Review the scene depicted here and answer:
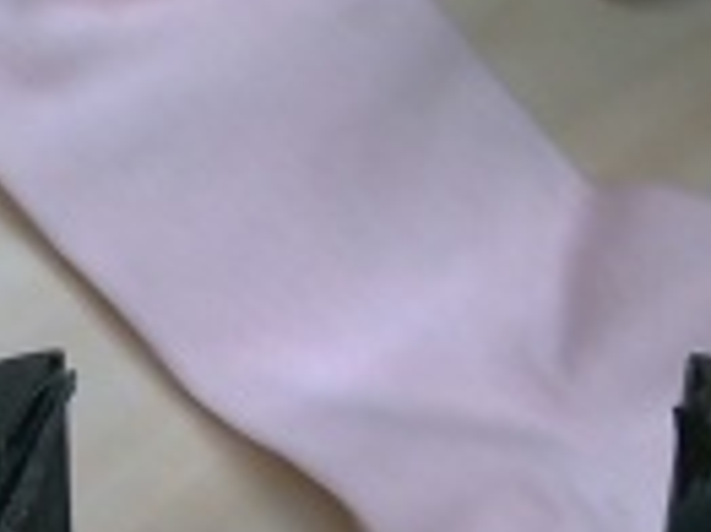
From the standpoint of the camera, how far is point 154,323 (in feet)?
0.58

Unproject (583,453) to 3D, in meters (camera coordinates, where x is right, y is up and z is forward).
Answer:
(0.036, -0.030, 0.187)

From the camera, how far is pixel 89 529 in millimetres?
160

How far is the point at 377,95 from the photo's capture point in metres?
0.21

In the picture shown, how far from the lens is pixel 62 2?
20.1 cm

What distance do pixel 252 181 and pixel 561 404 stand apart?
6.1 centimetres

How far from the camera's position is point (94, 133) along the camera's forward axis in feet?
0.62

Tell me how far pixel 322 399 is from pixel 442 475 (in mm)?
22

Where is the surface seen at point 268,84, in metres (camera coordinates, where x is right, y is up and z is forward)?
(-0.015, 0.030, 0.204)

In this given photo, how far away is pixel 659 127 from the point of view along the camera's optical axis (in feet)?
0.73

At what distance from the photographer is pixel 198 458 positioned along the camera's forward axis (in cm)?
17.0

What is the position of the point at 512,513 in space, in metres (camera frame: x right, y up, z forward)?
(0.024, -0.038, 0.179)

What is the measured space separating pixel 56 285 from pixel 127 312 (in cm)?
1.1

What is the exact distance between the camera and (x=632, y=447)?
18.9 cm

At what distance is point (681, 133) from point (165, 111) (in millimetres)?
94

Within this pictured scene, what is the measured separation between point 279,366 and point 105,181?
4.1 centimetres

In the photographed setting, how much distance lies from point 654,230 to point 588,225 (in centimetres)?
1.2

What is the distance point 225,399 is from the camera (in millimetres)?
174
